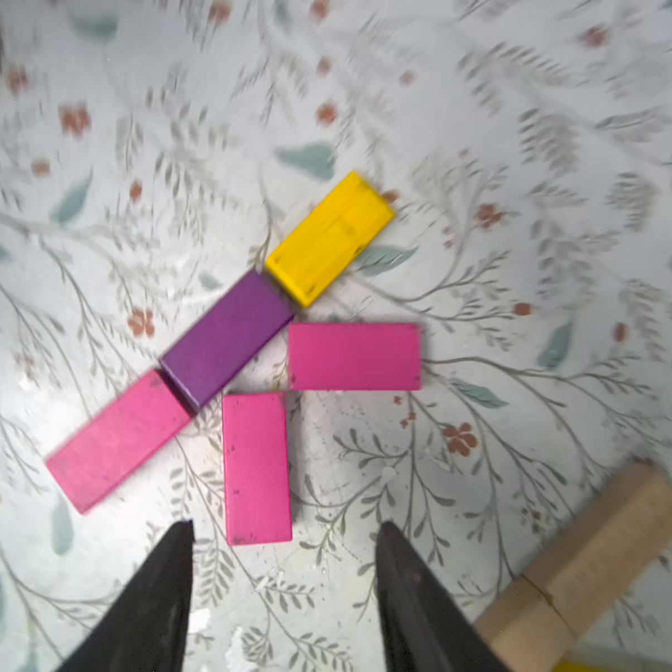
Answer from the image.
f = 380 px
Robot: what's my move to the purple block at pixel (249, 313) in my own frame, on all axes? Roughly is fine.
left: 0.02 m, up: 0.02 m and forward: 0.09 m
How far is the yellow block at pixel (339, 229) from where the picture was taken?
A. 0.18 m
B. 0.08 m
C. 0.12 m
A
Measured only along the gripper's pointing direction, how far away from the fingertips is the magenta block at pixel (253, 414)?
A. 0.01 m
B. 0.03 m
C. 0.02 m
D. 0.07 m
D
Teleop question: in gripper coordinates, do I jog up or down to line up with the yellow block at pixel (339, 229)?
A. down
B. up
B
